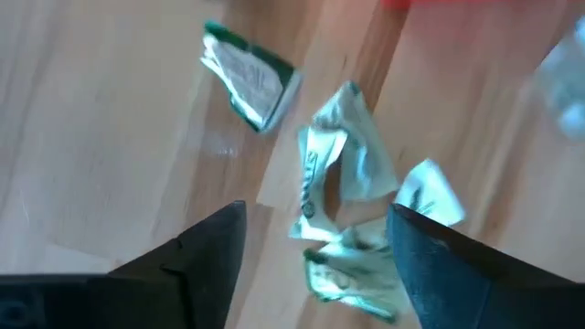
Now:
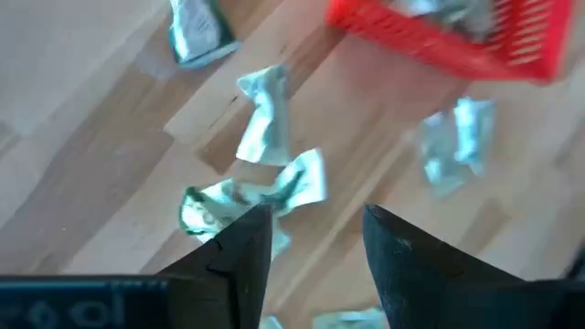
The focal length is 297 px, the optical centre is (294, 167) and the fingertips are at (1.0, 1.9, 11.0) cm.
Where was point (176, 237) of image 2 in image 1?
[310, 306]
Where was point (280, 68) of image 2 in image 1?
[352, 82]
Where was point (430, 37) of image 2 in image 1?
out of view
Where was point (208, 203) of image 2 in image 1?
[332, 262]
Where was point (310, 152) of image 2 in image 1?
[421, 165]
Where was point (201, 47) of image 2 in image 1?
[270, 101]
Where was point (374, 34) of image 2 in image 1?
out of view
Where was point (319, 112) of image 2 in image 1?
[411, 112]
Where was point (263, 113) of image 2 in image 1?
[353, 143]
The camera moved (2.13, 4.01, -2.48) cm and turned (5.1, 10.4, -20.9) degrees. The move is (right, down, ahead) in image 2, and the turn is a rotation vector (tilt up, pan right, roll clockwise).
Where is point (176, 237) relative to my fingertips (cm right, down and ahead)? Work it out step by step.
Same point in image 1: (310, 306)
Lens distortion: small
Without the rotation = (310, 306) rotated by (-5.1, -10.4, 20.9) degrees = (197, 329)
Disparity in y = 329 - 237 = 92 px
Pixels from centre = 329 - 167 = 162 px
Depth = (focal length * move down - pixels from centre * move ahead) / disparity = (297 * 4.01 - 162 * (-2.48)) / 92 = (1190.97 - (-401.76)) / 92 = 1592.73 / 92 = 17.3 cm
Right of the camera = (x - centre x) * depth / focal length = (176 - 294) * 17.3 / 297 = -6.9 cm
Down from the camera = (y - centre y) * depth / focal length = (237 - 167) * 17.3 / 297 = 4.1 cm
Offset = (right, down, depth) - fingertips = (-6.9, 4.1, 17.3) - (1.0, 1.9, 11.0) = (-7.9, 2.2, 6.3) cm
Between the fingers? no
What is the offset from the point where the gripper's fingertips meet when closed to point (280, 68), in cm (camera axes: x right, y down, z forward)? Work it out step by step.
Same point in image 1: (352, 82)
Lens distortion: small
Without the rotation = (352, 82) rotated by (-5.1, -10.4, 20.9) degrees = (318, 127)
Disparity in y = 127 - 68 = 59 px
Pixels from centre = 127 - 167 = -40 px
Depth = (focal length * move down - pixels from centre * move ahead) / disparity = (297 * 4.01 - (-40) * (-2.48)) / 59 = (1190.97 - 99.2) / 59 = 1091.77 / 59 = 18.5 cm
Right of the camera = (x - centre x) * depth / focal length = (280 - 294) * 18.5 / 297 = -0.9 cm
Down from the camera = (y - centre y) * depth / focal length = (68 - 167) * 18.5 / 297 = -6.2 cm
Offset = (right, down, depth) - fingertips = (-0.9, -6.2, 18.5) - (1.0, 1.9, 11.0) = (-1.9, -8.1, 7.5) cm
Between the fingers? no
